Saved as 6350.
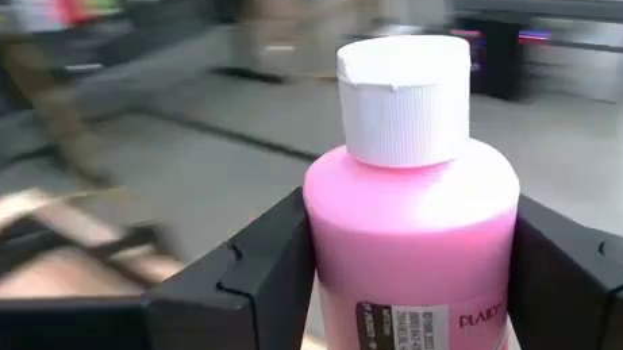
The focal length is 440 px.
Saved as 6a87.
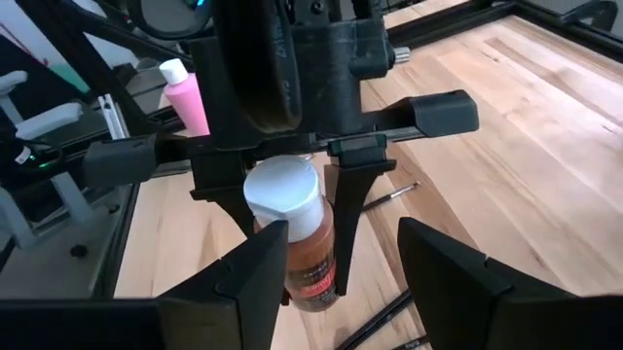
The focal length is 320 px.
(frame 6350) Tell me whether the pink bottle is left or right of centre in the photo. Right.
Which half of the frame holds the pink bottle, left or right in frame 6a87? Left.
